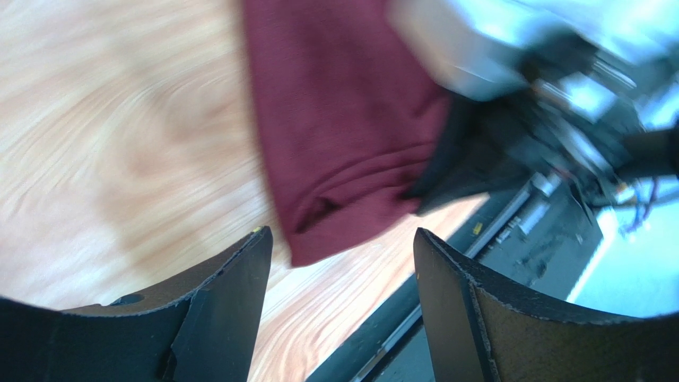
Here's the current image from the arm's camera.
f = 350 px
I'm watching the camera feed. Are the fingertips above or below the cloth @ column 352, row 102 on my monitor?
Below.
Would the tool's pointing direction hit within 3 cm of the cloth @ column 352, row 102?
Yep.
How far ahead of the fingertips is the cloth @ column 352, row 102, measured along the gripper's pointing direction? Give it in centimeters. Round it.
13 cm.
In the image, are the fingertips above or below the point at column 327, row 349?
Above.
